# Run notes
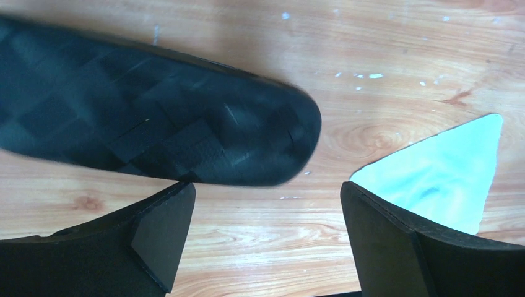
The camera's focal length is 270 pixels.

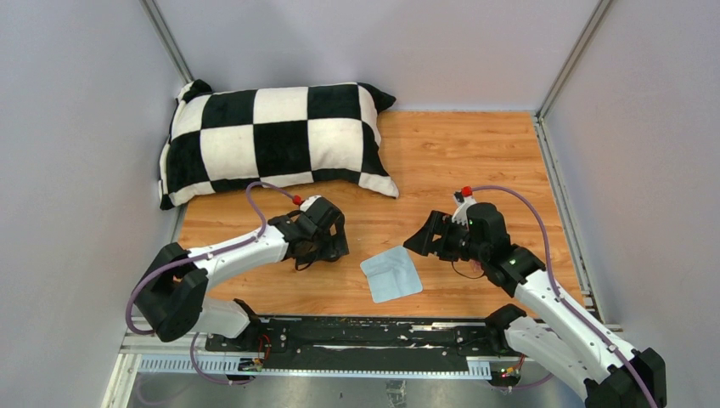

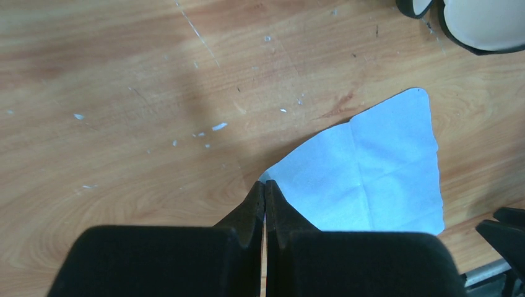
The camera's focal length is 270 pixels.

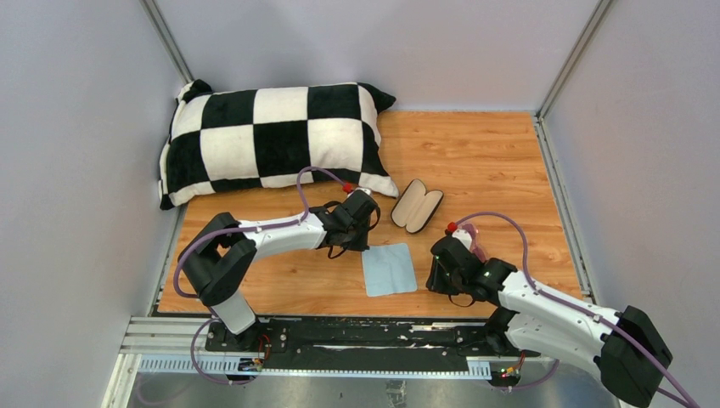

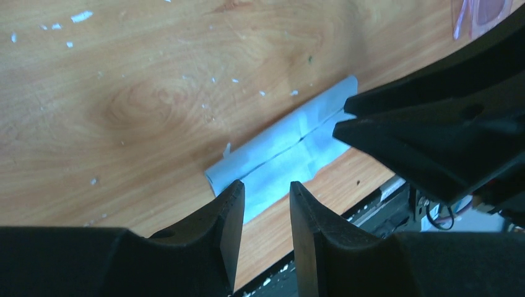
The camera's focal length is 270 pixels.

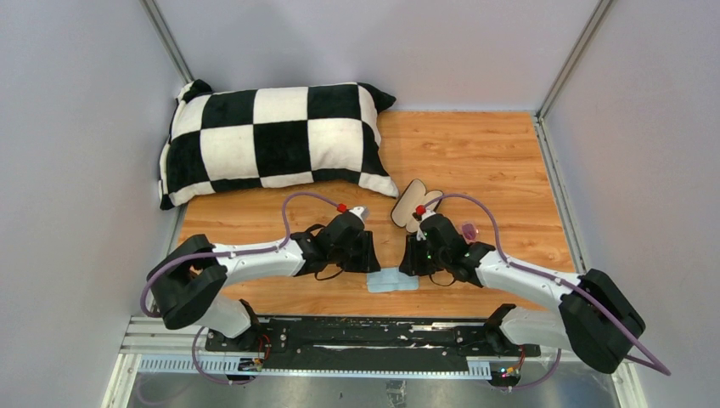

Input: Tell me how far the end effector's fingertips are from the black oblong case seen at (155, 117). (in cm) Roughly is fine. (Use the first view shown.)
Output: It's 7 centimetres.
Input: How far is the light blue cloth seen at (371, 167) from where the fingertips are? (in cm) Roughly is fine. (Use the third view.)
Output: 8 centimetres away.
